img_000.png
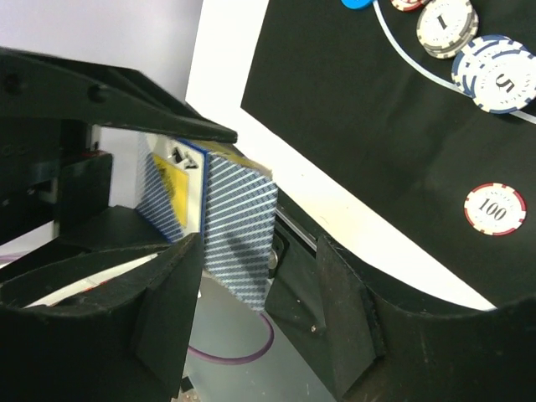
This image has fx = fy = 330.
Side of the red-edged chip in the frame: right.
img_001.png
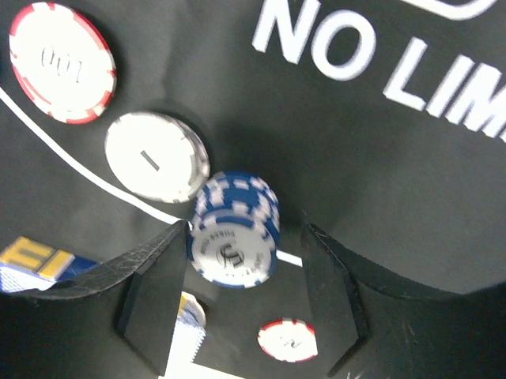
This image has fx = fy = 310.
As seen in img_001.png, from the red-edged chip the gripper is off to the right.
